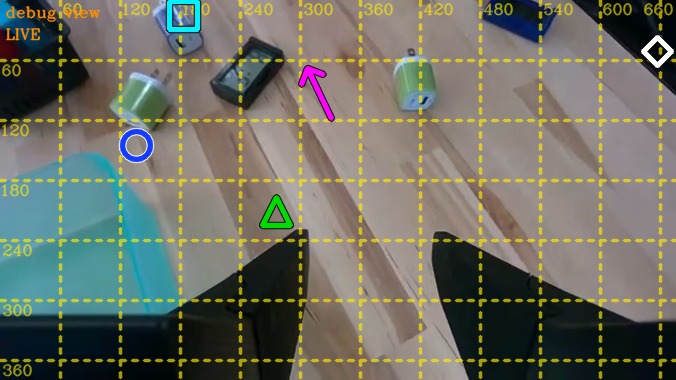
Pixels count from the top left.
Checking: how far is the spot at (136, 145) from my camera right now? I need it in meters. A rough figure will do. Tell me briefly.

Close to 0.28 m.

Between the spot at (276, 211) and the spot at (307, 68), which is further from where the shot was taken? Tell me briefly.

Looks like the spot at (307, 68).

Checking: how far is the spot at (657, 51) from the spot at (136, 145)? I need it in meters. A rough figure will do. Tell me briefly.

roughly 0.49 m

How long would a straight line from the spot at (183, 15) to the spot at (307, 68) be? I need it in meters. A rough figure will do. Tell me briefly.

Roughly 0.12 m in a straight line.

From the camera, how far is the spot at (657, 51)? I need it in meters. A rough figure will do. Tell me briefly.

0.33 m.

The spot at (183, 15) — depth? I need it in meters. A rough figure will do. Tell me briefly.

About 0.30 m from the camera.

